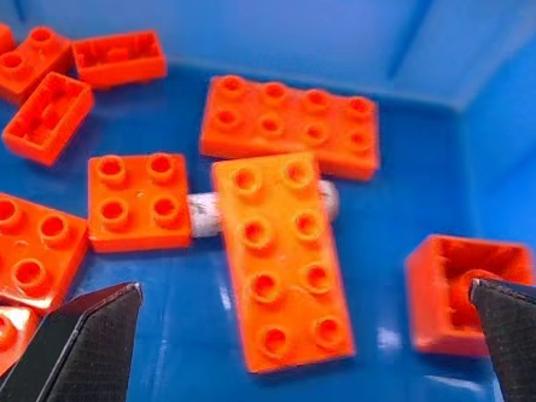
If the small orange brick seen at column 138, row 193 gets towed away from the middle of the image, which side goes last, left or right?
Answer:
right
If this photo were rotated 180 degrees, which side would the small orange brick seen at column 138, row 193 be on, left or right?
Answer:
right
